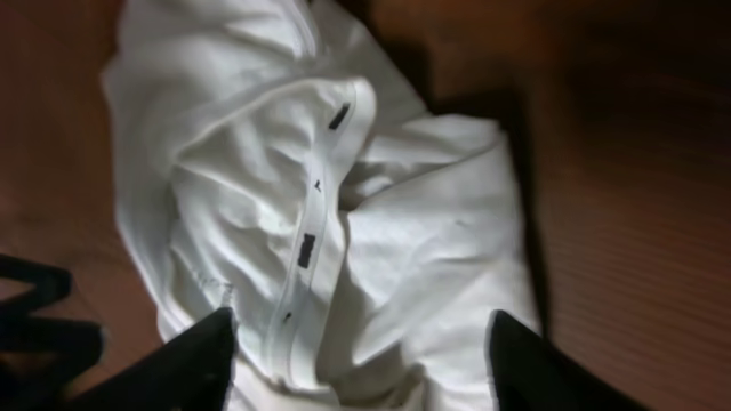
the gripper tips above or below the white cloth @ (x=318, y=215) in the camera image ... below
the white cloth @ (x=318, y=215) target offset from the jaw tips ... 2 cm to the left, 0 cm up, 6 cm forward
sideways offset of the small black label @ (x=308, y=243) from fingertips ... 2 cm to the left
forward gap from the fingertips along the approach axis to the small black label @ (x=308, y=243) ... 6 cm
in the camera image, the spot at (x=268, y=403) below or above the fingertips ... below
